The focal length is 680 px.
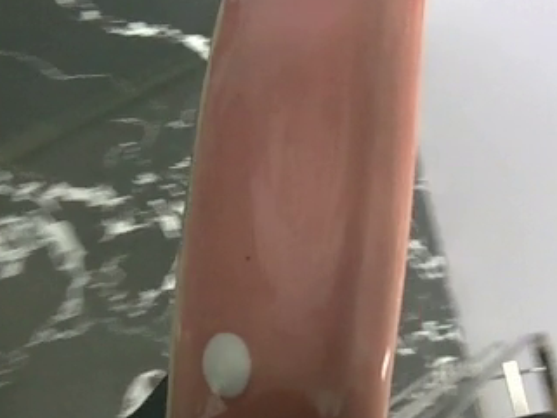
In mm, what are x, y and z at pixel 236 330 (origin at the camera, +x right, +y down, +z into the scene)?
(-5, 13, 73)

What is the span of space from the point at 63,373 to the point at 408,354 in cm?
39.7

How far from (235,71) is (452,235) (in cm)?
71.8

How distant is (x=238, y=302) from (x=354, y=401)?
1.6 cm

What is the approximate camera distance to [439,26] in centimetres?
78.7

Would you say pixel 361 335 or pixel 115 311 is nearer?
pixel 361 335

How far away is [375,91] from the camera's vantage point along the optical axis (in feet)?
0.25

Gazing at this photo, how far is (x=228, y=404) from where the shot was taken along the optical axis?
0.236 feet

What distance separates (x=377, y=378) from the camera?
7.2 cm

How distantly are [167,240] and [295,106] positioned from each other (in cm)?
29.2

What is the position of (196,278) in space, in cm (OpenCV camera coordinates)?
(-0.9, 0.8, 7.7)

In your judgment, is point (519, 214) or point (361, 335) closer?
point (361, 335)

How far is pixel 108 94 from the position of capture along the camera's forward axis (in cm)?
35.3

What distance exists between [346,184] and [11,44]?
273mm

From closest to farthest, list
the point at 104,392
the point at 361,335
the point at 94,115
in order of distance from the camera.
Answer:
the point at 361,335 → the point at 104,392 → the point at 94,115

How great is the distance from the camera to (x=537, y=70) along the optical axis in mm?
730

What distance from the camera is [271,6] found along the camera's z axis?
82 millimetres

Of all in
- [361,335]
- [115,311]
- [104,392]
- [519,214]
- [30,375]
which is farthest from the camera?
[519,214]

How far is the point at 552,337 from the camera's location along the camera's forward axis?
0.71 meters

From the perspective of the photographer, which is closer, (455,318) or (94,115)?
(94,115)

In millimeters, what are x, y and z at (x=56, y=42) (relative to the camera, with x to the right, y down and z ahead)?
(-106, -79, 331)

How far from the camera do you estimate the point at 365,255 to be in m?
0.07
